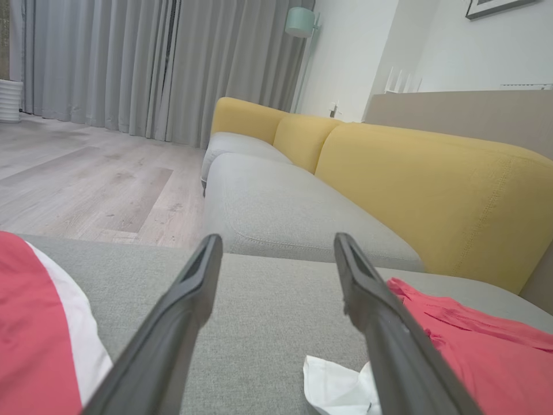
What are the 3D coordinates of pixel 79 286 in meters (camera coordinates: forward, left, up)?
(0.277, 0.200, -0.080)

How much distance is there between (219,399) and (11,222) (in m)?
1.250

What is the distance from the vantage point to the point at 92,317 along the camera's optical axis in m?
0.231

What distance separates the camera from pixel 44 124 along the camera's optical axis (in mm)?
2687

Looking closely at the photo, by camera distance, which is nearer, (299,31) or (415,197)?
(415,197)

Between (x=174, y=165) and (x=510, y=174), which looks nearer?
(x=510, y=174)

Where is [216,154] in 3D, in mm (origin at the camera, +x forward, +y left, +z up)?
(1703, 358, 318)

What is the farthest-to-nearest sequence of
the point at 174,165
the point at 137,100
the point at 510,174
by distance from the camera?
the point at 137,100 > the point at 174,165 > the point at 510,174

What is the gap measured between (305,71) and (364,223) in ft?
9.703

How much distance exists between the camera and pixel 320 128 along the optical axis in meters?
1.762

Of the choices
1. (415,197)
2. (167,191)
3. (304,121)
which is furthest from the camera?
(304,121)

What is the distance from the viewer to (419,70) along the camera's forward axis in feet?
6.076

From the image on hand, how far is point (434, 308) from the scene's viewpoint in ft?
1.210

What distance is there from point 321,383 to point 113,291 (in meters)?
0.221

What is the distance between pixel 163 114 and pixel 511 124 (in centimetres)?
328.7

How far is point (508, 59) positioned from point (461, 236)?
1.103 m

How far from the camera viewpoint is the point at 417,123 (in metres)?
1.411

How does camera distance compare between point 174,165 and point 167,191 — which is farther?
point 174,165

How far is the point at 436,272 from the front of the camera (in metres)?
0.767

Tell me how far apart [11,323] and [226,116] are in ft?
8.869

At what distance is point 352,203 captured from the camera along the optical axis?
1129 millimetres

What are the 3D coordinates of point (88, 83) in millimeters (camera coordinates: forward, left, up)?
(3070, 2044, 1351)

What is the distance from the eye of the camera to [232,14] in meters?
3.184
